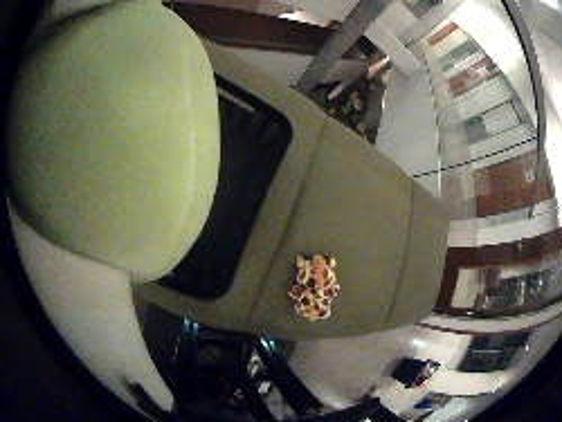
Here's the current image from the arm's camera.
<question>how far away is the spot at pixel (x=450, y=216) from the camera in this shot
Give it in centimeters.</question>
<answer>153.5 cm</answer>
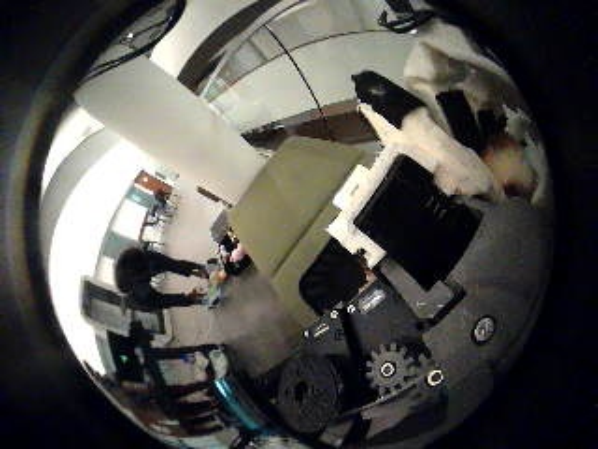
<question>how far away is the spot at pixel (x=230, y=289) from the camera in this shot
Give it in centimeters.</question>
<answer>135.1 cm</answer>
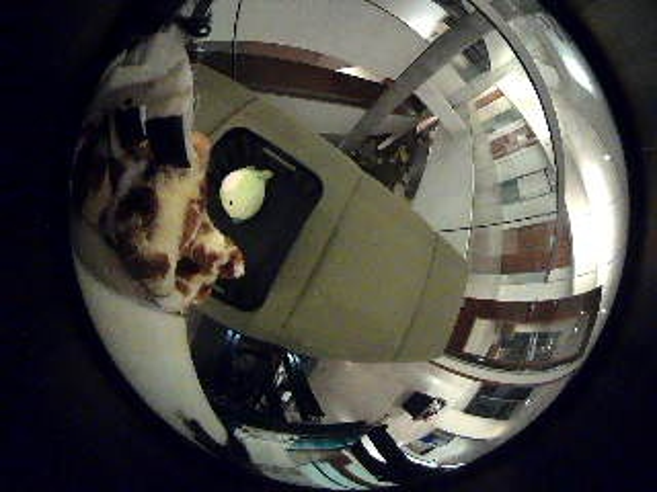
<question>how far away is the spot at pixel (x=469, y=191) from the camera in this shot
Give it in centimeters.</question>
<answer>252.3 cm</answer>
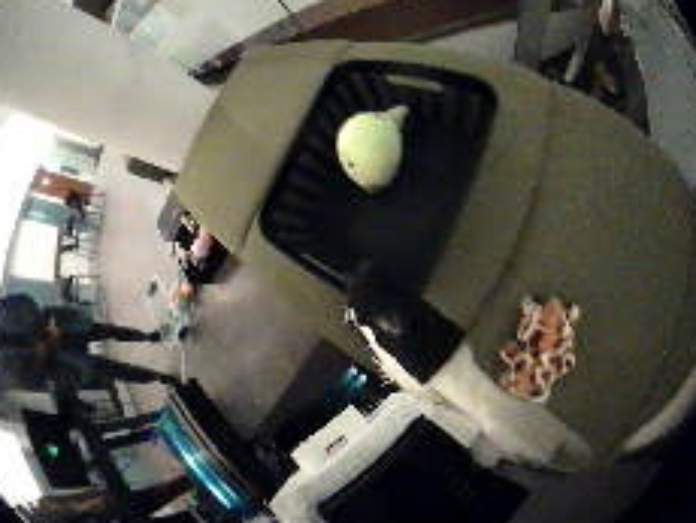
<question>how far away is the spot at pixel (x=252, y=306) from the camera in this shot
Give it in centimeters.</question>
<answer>120.6 cm</answer>
